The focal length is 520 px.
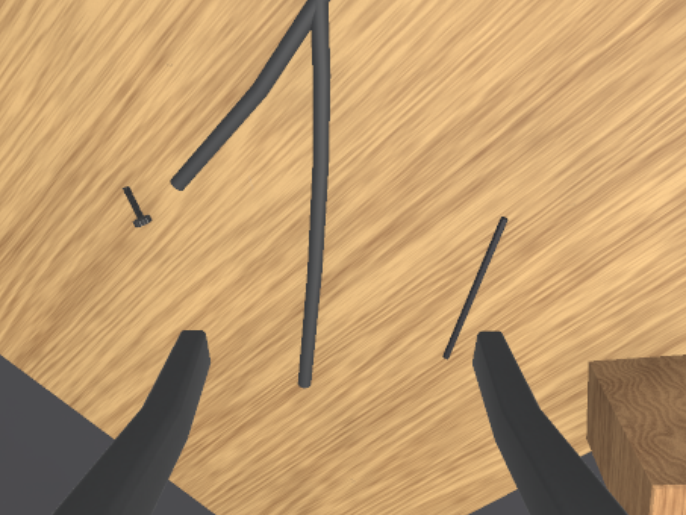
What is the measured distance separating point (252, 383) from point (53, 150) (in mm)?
132

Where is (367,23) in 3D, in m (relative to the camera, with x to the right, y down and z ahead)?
(0.008, -0.079, 0.175)

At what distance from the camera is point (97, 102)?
0.648ft

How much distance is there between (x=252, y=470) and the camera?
0.277 metres

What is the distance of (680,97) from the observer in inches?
6.91

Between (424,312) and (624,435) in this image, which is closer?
(624,435)

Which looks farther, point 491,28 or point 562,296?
point 562,296

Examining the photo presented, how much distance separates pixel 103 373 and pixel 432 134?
19.3 cm

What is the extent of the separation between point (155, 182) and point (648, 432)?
0.677ft

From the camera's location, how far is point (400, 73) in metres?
0.181

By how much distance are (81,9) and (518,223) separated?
0.177 metres

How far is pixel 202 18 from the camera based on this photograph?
18.0 cm

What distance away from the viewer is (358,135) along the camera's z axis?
0.193 m

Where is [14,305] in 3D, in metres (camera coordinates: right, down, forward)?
(-0.152, 0.022, 0.245)

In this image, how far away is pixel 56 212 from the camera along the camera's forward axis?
0.724 feet

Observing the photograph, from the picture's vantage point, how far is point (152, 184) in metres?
0.210

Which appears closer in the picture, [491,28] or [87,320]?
[491,28]
